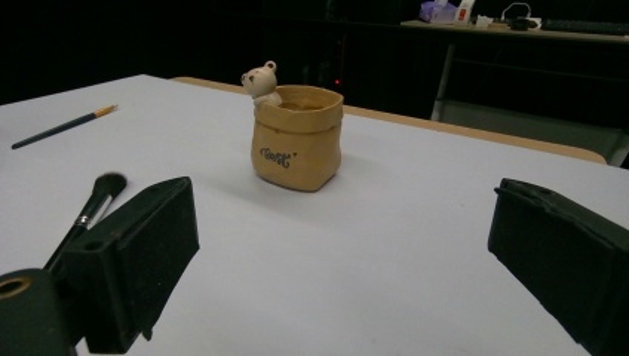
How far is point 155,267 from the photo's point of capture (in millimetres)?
69

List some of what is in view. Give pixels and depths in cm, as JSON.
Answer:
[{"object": "tan pot", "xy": [297, 140], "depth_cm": 26.7}, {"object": "black makeup brush", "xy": [92, 206], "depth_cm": 25.2}]

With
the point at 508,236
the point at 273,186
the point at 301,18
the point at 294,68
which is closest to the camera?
the point at 508,236

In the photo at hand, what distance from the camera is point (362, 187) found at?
0.30 meters

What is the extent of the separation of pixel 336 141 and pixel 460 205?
0.402 ft

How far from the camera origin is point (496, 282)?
0.21m

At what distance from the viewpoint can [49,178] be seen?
0.31 m

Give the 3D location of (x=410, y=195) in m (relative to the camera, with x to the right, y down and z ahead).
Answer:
(0.088, 0.015, 0.293)

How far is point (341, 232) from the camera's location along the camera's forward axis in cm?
24.8

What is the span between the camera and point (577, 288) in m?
0.07

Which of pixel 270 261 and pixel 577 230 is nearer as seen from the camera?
pixel 577 230

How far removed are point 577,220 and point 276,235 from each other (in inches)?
7.78

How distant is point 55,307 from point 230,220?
21.2 centimetres

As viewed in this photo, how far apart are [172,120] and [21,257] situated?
26.4cm

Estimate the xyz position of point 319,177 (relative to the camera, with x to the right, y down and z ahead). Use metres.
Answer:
(0.006, -0.002, 0.288)

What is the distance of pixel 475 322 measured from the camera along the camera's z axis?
0.593 feet

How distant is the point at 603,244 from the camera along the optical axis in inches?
2.41
